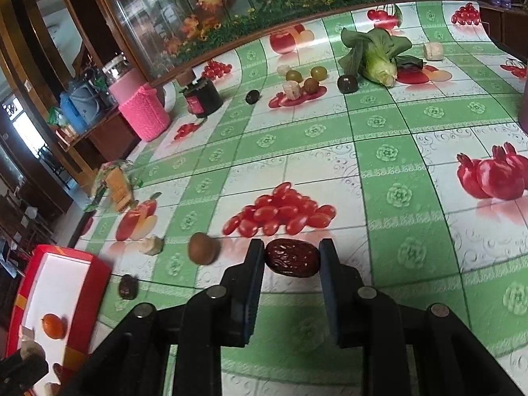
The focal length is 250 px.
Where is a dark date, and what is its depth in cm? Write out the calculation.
Location: (291, 257)
Endpoints: (290, 276), (294, 239)
Apparent size = √((294 − 290)² + (276 − 239)²) = 37 px
True size ≈ 1.8 cm
Depth = focal length × true size / apparent size = 250 × 1.8 / 37 = 12.2 cm
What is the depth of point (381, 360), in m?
0.05
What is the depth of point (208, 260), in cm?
17.8
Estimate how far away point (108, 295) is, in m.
0.19
